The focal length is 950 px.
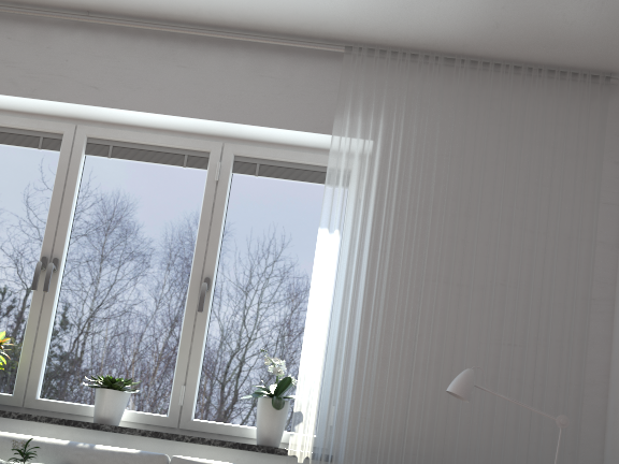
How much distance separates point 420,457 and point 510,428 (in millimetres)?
422

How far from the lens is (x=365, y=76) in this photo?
4628mm

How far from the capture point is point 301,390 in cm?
428

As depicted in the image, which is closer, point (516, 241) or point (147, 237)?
point (516, 241)

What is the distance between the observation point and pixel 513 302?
433 cm

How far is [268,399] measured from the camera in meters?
4.37

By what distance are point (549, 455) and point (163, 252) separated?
2.09 meters

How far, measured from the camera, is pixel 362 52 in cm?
464

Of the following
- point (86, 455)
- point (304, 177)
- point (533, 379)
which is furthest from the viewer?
point (304, 177)

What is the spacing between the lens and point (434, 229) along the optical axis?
4.45m

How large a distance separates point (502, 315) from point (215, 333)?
139 cm

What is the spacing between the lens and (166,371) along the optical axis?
463cm

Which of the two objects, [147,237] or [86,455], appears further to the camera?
[147,237]

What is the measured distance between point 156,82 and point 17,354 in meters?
1.50

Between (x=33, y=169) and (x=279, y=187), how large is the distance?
1.26 metres

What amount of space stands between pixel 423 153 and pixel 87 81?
168cm

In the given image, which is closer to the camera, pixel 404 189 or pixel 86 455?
pixel 86 455

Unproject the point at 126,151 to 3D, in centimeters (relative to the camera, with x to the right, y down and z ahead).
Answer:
(-94, -41, 489)

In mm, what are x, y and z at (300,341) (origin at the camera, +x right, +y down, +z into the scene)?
(-45, 535, 4653)

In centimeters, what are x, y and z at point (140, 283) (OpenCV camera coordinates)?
(-84, 25, 473)

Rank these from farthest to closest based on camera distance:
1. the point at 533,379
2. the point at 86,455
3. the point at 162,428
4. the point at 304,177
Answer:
the point at 304,177
the point at 162,428
the point at 533,379
the point at 86,455

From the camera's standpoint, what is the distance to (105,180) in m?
4.87

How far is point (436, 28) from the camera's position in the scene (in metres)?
4.43
